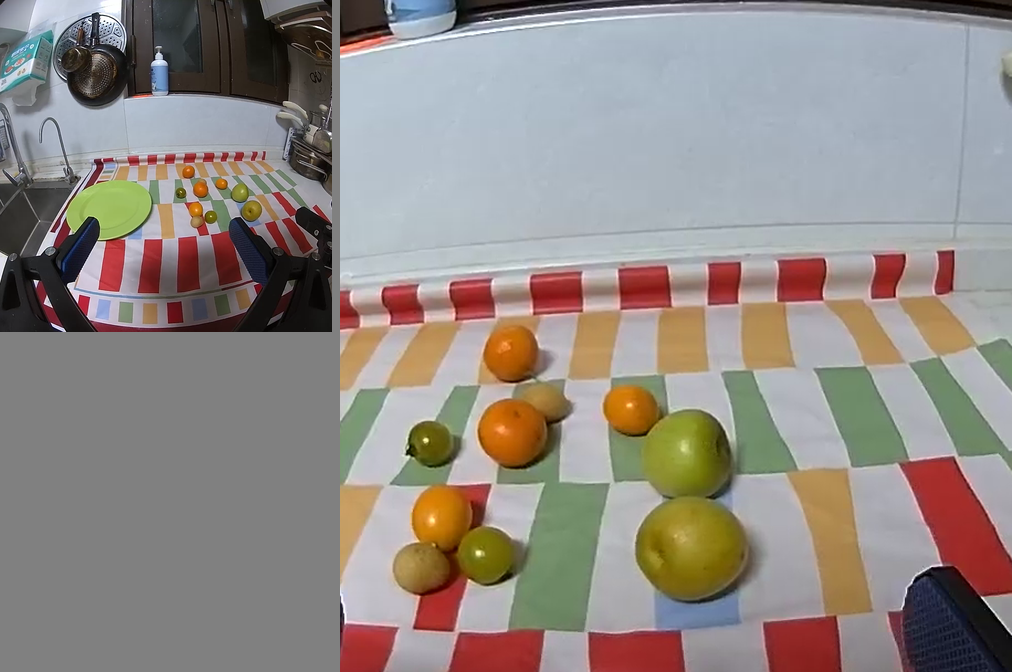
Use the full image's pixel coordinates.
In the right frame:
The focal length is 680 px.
What's the depth to the point at x=676, y=295?
Answer: 58.1 cm
Tell me how far into the scene the point at x=428, y=177 sits, measured from the camera.
Answer: 54.5 cm
What's the distance between the point at x=676, y=295 and the point at x=428, y=177?
Answer: 23.5 cm
Of the point at x=871, y=527 and the point at x=741, y=621, which lies nearer to the camera?
Answer: The point at x=741, y=621
